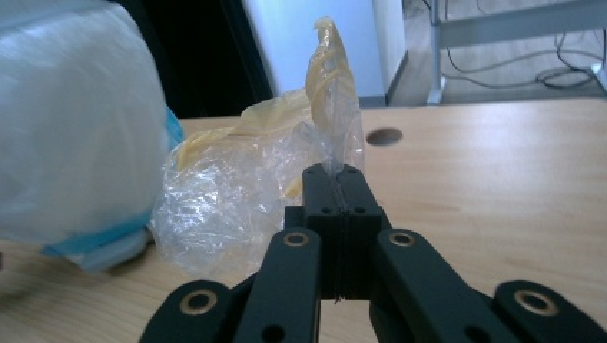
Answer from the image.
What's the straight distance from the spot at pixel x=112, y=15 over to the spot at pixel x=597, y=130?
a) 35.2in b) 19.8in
b) 19.8in
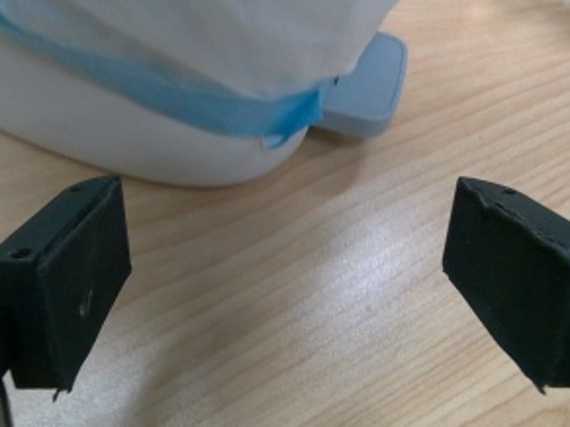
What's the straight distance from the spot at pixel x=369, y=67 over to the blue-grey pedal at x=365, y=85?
0.5in.
